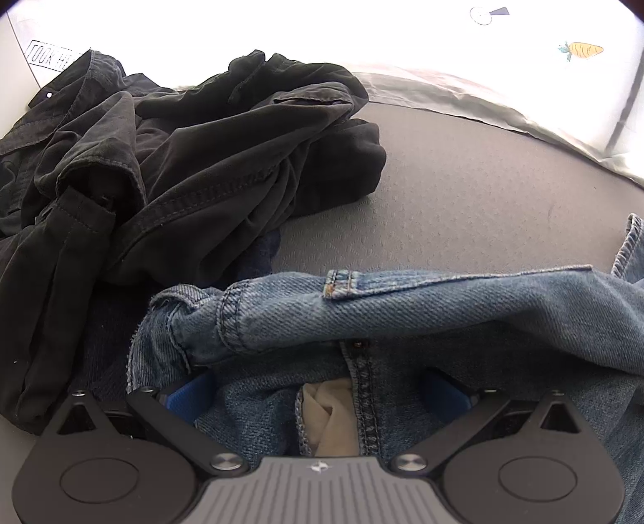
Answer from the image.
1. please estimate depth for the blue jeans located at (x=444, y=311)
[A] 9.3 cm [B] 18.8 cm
[A] 9.3 cm
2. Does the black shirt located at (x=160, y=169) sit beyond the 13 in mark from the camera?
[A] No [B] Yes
[A] No
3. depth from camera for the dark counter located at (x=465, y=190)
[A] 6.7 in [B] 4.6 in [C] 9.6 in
[C] 9.6 in
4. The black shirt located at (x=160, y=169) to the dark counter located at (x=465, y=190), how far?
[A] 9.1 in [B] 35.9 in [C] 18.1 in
[A] 9.1 in
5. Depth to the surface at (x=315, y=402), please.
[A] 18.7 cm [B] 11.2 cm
[B] 11.2 cm
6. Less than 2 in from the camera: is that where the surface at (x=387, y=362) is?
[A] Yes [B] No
[B] No
